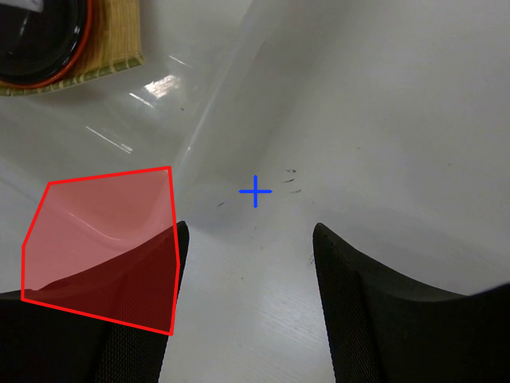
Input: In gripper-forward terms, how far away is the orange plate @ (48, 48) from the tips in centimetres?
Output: ~22.1cm
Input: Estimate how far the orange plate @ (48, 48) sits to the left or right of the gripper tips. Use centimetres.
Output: 20.8cm left
